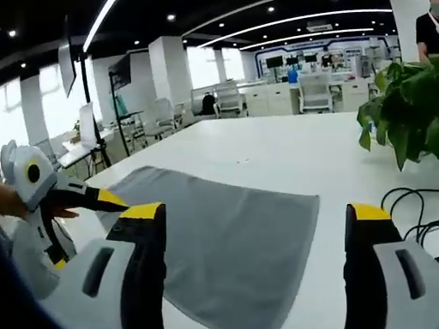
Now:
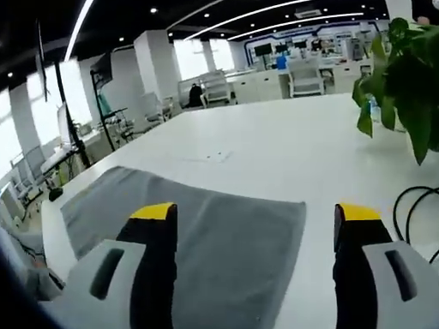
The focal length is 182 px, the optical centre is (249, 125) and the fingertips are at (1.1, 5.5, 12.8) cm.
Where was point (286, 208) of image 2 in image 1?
[304, 199]
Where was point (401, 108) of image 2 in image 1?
[391, 130]
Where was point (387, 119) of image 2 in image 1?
[380, 138]
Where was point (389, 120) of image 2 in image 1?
[381, 138]
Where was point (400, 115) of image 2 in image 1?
[389, 135]
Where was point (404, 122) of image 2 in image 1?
[391, 141]
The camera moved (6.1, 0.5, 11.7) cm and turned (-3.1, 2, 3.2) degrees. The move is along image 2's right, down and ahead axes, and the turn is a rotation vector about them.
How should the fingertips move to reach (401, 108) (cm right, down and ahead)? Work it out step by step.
In image 1: (391, 130)
Lens distortion: too large to triangulate
Depth by eye ≈ 21.9 cm
Right of the camera ≈ 24.7 cm
Down from the camera ≈ -2.8 cm
From the fingertips = (right, down, depth) - fingertips = (24.7, -2.8, 21.9) - (1.1, 5.5, 12.8) = (23.6, -8.3, 9.1) cm
Between the fingers? no
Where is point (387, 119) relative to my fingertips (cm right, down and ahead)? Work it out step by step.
In image 1: (380, 138)
Lens distortion: too large to triangulate
Depth by eye ≈ 25.1 cm
Right of the camera ≈ 23.9 cm
Down from the camera ≈ -1.1 cm
From the fingertips = (right, down, depth) - fingertips = (23.9, -1.1, 25.1) - (1.1, 5.5, 12.8) = (22.8, -6.6, 12.3) cm
Between the fingers? no
